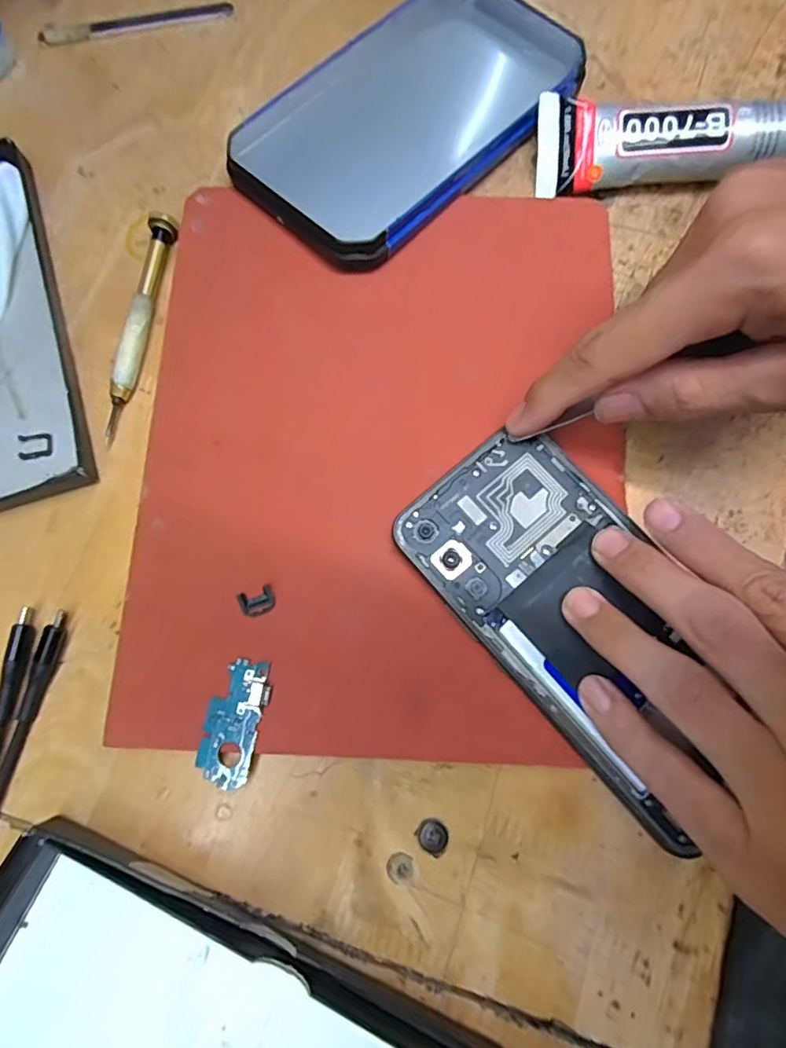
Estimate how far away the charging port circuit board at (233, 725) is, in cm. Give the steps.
Edge pixels: (249, 662), (216, 787)
Physical span parallel to the image plane ≈ 4.8 cm
Span in pixels = √((249 - 216)² + (787 - 662)²) = 129 px
Focal length ≈ 550 px
Distance from the camera = focal length · physical span / span in pixels = 550 · 4.8 / 129 = 20.5 cm
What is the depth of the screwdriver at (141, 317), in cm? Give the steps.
Edge pixels: (165, 216), (108, 447)
Physical span parallel to the image plane ≈ 10.6 cm
Span in pixels = √((165 - 108)² + (447 - 216)²) = 238 px
Distance from the camera = focal length · physical span / span in pixels = 550 · 10.6 / 238 = 24.5 cm
